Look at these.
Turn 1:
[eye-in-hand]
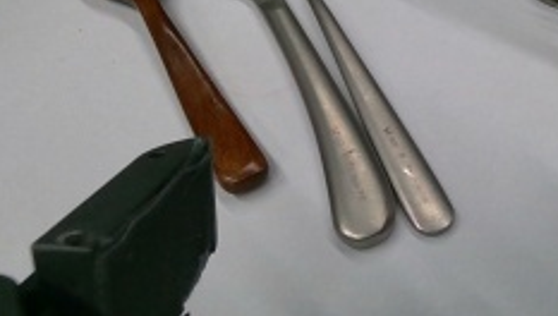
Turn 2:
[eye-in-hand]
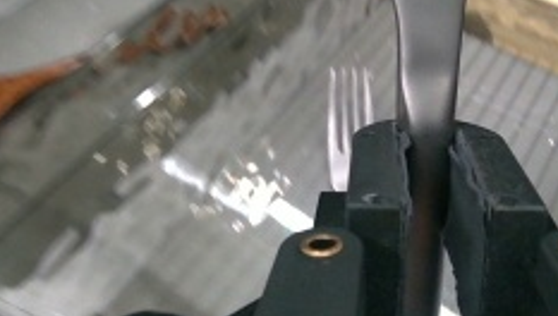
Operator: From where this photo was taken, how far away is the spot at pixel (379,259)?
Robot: roughly 0.073 m
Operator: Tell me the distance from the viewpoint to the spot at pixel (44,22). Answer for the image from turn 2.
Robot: roughly 0.330 m
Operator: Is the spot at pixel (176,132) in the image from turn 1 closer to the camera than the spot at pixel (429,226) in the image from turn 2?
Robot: no
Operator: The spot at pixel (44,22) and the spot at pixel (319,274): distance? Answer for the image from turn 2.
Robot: roughly 0.316 m
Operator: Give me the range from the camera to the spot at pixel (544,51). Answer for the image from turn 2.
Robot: roughly 0.268 m
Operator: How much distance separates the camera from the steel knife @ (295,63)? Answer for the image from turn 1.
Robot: roughly 0.187 m
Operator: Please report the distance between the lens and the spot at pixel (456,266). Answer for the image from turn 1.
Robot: roughly 0.130 m
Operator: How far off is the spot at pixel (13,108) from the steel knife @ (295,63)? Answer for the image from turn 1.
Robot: roughly 0.104 m
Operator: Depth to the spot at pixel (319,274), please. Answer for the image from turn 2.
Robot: roughly 0.063 m
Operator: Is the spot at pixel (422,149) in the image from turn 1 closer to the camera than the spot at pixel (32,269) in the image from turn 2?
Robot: yes
